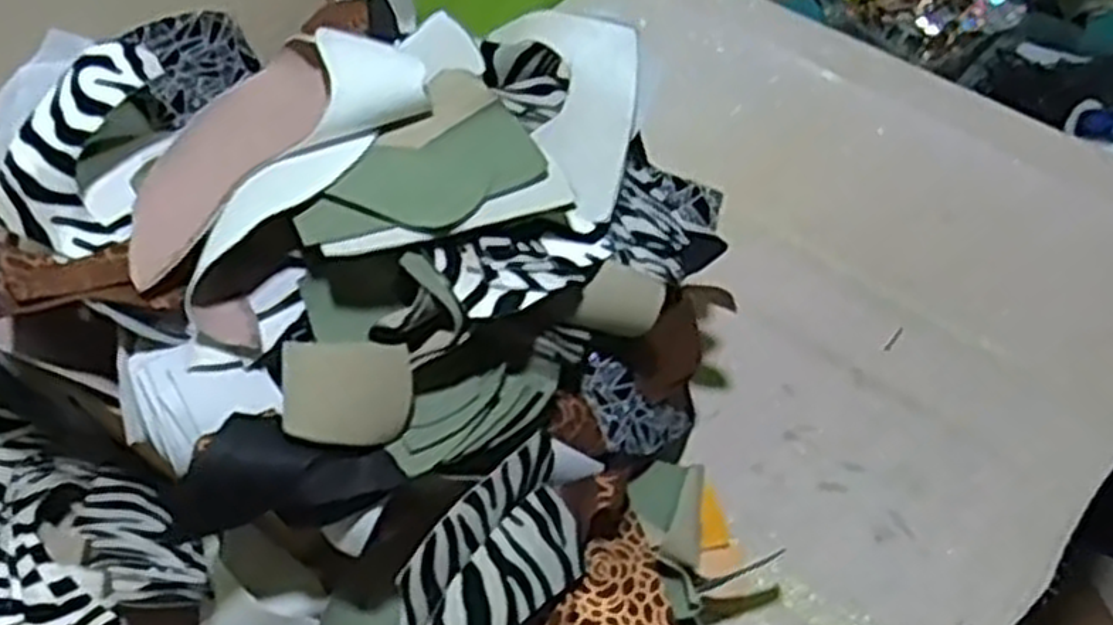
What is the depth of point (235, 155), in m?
0.520
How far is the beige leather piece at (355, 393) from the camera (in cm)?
49.8
